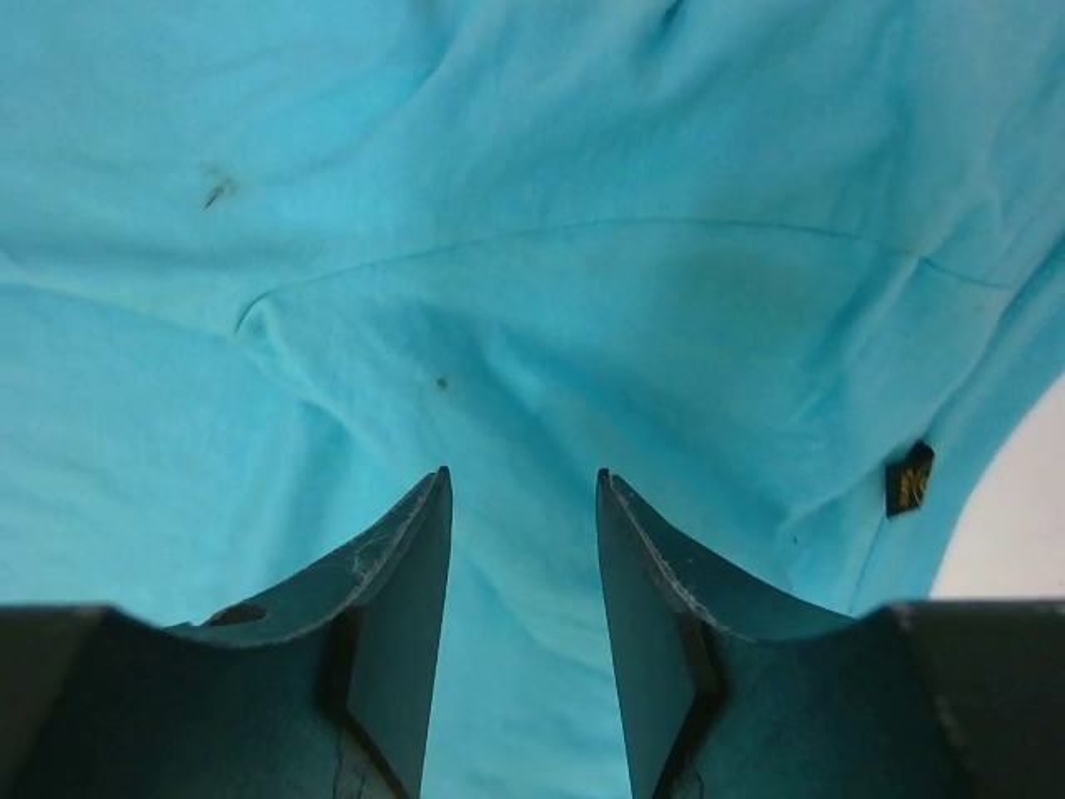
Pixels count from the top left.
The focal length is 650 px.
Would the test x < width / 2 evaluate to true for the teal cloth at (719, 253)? no
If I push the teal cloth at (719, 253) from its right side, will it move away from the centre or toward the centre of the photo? toward the centre
